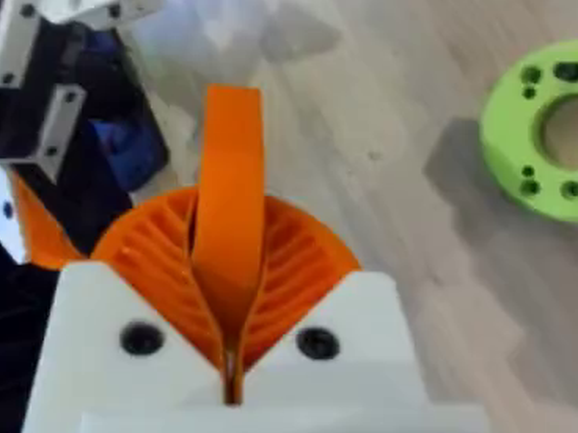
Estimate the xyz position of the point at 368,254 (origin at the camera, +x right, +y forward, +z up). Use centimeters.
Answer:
(5.1, 38.8, -2.5)

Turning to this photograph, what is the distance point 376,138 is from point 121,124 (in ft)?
0.787

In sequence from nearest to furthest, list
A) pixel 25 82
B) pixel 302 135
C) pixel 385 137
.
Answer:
pixel 25 82 < pixel 385 137 < pixel 302 135

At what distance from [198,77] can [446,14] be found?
0.197 metres

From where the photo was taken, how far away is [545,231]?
0.327 m

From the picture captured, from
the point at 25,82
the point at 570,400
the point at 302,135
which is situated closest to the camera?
the point at 25,82

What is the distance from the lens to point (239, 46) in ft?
1.399

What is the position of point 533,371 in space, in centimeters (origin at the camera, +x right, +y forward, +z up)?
(13.2, 33.9, -8.5)

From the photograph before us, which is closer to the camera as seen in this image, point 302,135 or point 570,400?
point 570,400

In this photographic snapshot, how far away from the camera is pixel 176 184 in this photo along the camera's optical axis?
1.579ft

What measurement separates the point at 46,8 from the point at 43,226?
11.7 cm

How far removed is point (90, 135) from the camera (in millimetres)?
524

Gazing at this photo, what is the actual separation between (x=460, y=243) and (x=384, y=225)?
48 mm

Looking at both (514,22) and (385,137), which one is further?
(385,137)

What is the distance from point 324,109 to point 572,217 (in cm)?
16.3

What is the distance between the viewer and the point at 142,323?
13.0 centimetres

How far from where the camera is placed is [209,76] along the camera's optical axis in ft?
1.464

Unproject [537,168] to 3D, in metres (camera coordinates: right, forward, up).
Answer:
(0.123, 0.307, 0.025)

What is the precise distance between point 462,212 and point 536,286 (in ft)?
0.179

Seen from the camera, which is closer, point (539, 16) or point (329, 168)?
point (539, 16)

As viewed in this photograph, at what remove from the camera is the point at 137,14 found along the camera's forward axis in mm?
271

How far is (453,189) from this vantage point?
0.351 m

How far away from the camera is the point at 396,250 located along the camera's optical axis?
0.377 metres
